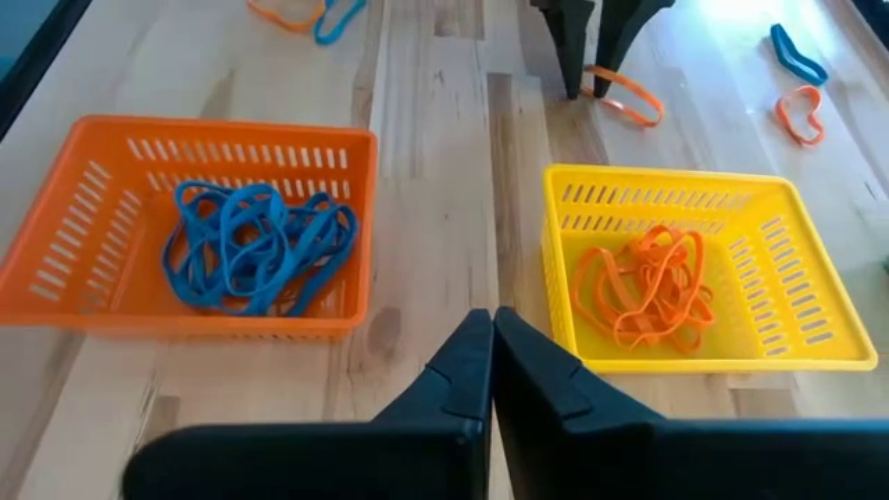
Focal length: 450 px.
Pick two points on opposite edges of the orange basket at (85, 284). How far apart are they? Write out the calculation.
Physical span ≈ 15.2 cm
Opposite edges: (23, 222), (370, 236)
Span in the image = √((370 − 23)² + (236 − 222)²) = 347 px
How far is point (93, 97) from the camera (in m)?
0.31
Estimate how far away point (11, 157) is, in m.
0.28
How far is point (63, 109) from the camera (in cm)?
29.8
